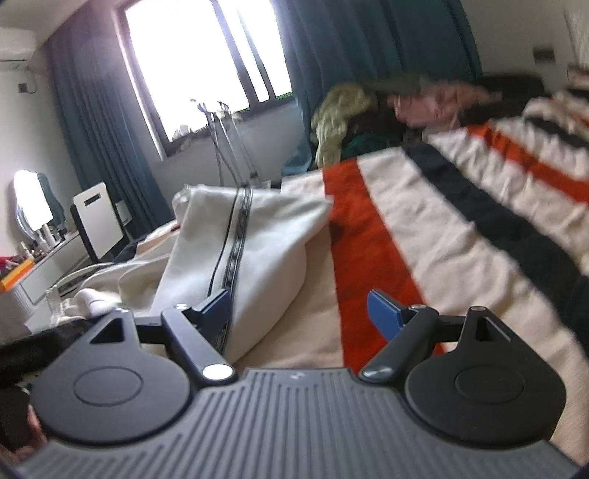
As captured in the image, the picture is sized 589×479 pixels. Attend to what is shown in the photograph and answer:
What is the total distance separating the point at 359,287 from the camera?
0.997ft

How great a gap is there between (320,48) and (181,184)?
4.438 feet

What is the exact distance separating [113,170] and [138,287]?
74.10 inches

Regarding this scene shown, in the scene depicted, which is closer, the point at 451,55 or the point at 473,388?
the point at 473,388

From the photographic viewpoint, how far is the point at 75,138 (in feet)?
5.272

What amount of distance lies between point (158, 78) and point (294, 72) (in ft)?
3.586

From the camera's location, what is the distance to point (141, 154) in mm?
1772

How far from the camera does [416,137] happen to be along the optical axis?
1.186 meters

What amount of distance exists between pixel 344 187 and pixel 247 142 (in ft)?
4.318

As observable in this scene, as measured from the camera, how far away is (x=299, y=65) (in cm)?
146.0

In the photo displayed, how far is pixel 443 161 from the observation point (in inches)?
20.79

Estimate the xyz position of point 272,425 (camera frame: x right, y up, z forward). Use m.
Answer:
(-0.006, -0.037, 0.043)

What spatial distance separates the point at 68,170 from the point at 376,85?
8.013 ft

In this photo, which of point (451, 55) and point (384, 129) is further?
point (451, 55)

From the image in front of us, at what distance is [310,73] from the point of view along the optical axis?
147.3cm

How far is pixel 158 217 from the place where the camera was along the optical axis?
1.893 meters

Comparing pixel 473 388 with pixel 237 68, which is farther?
pixel 237 68

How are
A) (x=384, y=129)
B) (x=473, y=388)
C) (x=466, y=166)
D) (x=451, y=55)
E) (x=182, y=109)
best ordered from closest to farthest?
1. (x=473, y=388)
2. (x=466, y=166)
3. (x=384, y=129)
4. (x=451, y=55)
5. (x=182, y=109)

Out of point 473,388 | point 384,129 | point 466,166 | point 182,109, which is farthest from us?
point 182,109

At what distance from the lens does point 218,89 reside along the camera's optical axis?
5.737ft

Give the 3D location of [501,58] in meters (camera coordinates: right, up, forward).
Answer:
(1.324, 1.135, 1.178)

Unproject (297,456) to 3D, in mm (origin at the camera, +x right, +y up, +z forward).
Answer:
(-1, -39, 35)

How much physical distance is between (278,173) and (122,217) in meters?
1.215
